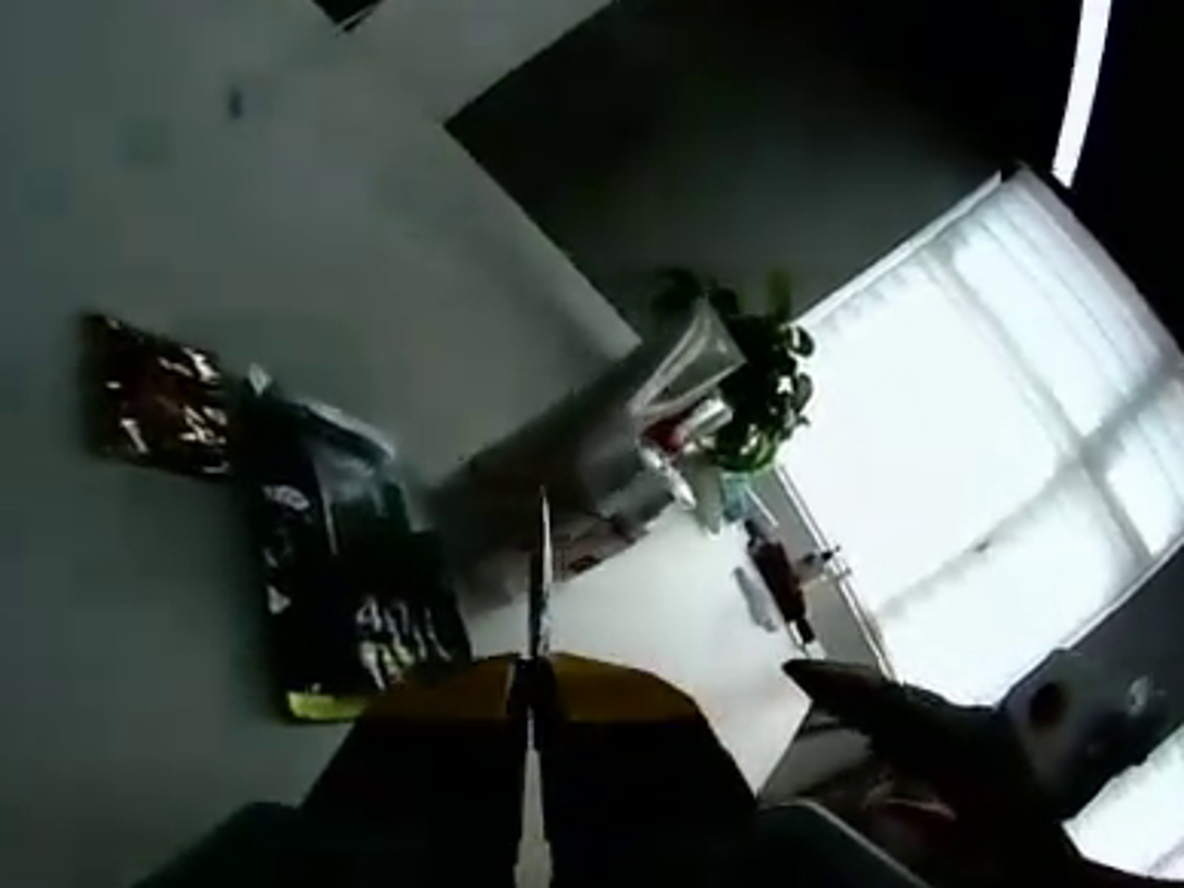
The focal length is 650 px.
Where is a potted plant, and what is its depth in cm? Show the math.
Position in the image: (767, 395)
Edge pixels: (721, 282), (778, 450)
Size in the image = √((778 − 721)² + (450 − 282)²) = 177 px
True size ≈ 31.1 cm
Distance = focal length × true size ÷ size in the image = 650 × 31.1 ÷ 177 = 114.2 cm
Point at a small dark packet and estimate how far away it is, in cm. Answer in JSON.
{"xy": [157, 392], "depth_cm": 22.0}
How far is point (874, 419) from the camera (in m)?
2.326
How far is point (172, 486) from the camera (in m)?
0.203
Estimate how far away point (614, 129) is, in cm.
326.0
